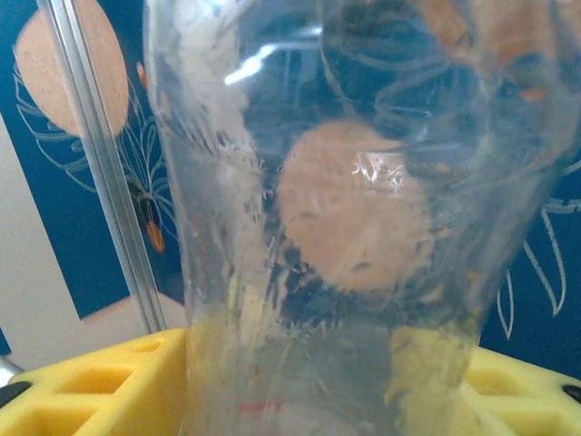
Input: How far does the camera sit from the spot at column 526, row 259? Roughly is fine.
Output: Maybe 24cm.
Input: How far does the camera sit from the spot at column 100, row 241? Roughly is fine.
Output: Maybe 68cm.
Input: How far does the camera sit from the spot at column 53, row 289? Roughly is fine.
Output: Maybe 63cm.
